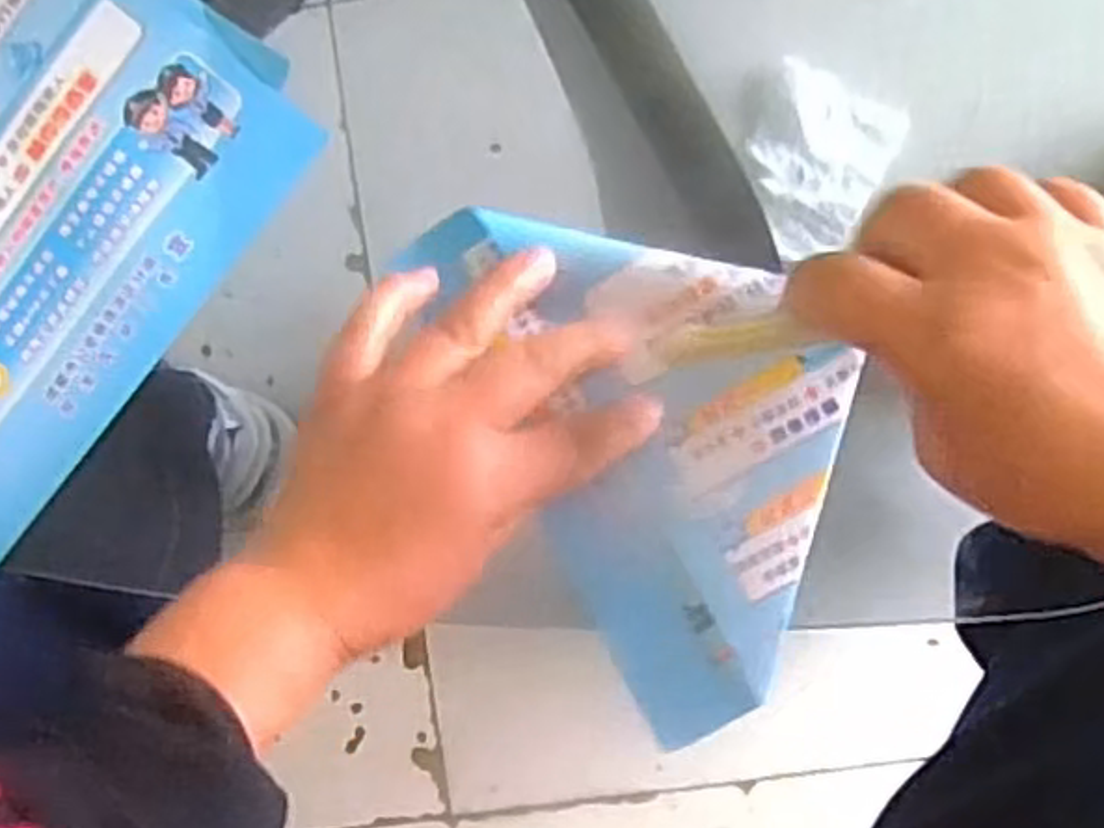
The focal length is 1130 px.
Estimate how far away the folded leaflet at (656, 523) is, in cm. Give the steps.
Edge pixels: (464, 207), (735, 723)
Physical span ≈ 20.6 cm
Span in pixels = √((735 − 464)² + (723 − 207)²) = 583 px
Distance = focal length × physical span ÷ span in pixels = 1130 × 20.6 ÷ 583 = 39.9 cm
